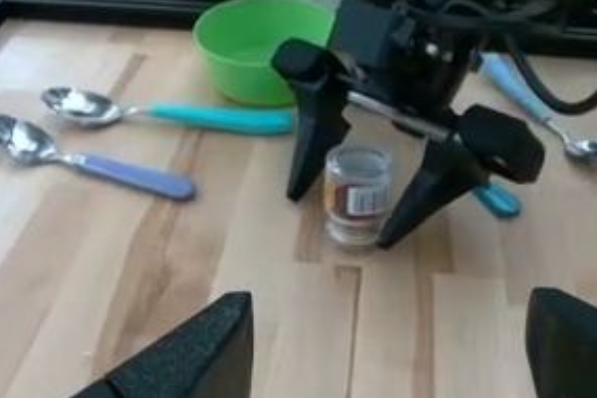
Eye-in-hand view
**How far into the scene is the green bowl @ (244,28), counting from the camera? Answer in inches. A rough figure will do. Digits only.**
23

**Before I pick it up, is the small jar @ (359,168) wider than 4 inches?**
No

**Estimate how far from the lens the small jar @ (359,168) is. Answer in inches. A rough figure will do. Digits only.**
16

